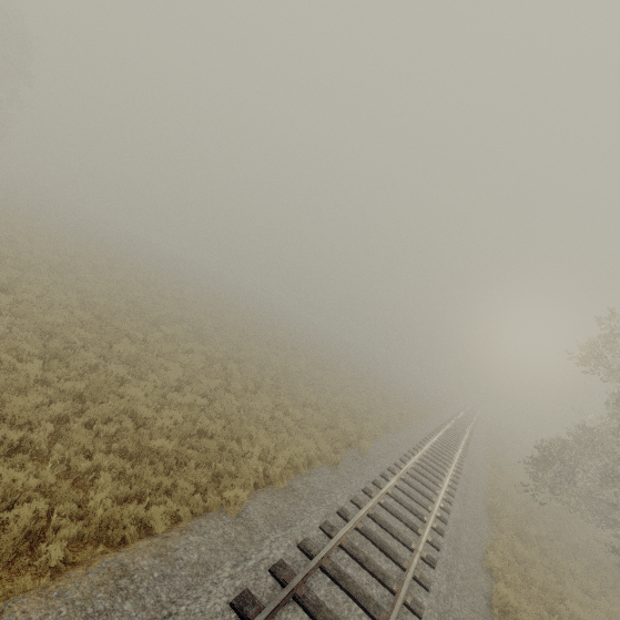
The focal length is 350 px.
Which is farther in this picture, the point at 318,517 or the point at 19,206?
the point at 19,206

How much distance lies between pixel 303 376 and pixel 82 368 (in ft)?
46.5

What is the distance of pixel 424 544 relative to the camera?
910cm

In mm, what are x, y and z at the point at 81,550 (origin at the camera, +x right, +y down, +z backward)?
(-3612, 3803, -5299)

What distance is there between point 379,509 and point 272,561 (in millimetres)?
4973

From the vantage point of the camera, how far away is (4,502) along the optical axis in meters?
5.08

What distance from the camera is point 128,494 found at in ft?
22.1

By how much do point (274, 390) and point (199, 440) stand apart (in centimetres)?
677

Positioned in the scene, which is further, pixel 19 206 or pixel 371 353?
pixel 371 353

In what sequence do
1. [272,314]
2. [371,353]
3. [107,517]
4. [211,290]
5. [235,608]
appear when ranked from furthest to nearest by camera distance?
[371,353], [272,314], [211,290], [107,517], [235,608]

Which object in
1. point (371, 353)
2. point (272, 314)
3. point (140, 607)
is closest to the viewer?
point (140, 607)

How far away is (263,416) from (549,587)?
10753mm

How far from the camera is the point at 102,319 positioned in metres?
14.8

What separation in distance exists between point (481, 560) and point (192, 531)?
9.49 meters

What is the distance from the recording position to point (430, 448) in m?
20.1

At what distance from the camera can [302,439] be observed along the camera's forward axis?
40.8 ft

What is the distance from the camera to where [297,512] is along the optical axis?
27.1ft

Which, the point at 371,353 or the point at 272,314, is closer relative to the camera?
the point at 272,314

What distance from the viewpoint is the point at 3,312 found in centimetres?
1096

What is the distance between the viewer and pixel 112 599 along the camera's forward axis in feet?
14.4

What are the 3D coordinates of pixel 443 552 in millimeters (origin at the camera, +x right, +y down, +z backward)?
(3632, 6694, -9674)
